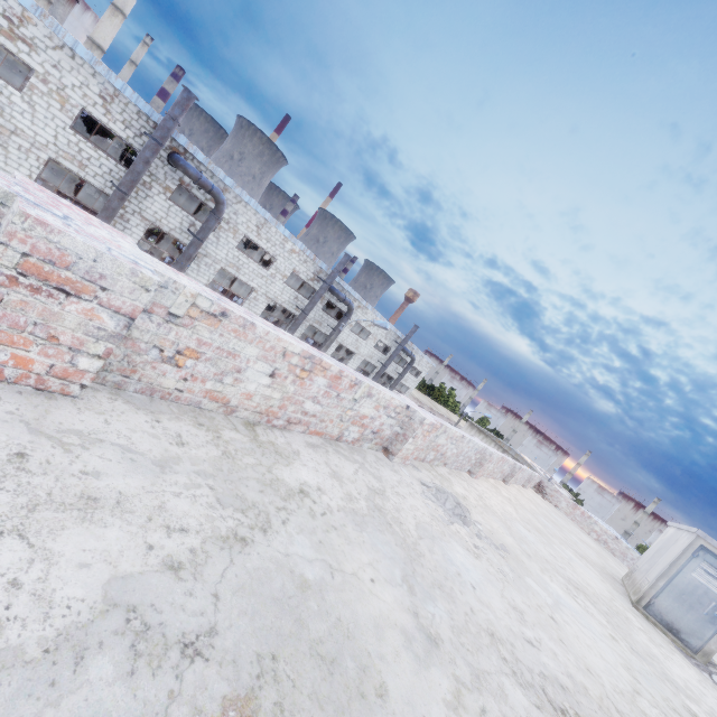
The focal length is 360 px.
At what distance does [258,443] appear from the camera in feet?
9.58

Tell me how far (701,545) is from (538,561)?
5285 mm

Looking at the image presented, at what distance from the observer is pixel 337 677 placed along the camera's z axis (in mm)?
1566

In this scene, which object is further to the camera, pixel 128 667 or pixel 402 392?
pixel 402 392

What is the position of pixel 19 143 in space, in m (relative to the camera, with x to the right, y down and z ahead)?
(-13.83, -8.75, 14.62)

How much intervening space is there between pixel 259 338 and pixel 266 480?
1.04 m

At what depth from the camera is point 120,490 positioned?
1.64 m

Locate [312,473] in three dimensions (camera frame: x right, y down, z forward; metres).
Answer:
(-0.40, 0.99, 3.10)

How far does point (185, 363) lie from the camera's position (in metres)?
2.47

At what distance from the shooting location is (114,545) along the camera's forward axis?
141cm

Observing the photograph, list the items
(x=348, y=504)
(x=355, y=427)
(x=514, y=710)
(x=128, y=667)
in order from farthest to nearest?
1. (x=355, y=427)
2. (x=348, y=504)
3. (x=514, y=710)
4. (x=128, y=667)

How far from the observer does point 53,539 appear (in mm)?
1275

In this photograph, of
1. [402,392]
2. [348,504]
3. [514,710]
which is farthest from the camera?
[402,392]

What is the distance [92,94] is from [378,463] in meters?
19.9

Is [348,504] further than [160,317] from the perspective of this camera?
Yes

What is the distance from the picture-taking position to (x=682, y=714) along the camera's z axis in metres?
4.20

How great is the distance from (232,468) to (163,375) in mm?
784

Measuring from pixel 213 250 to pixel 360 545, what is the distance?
73.5 feet

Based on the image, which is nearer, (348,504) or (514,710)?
(514,710)

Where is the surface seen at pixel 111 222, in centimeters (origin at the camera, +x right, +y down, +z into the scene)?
(-1171, -645, 1700)

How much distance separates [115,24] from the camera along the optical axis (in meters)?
55.3

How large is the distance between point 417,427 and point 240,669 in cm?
394

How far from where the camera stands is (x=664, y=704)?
408cm
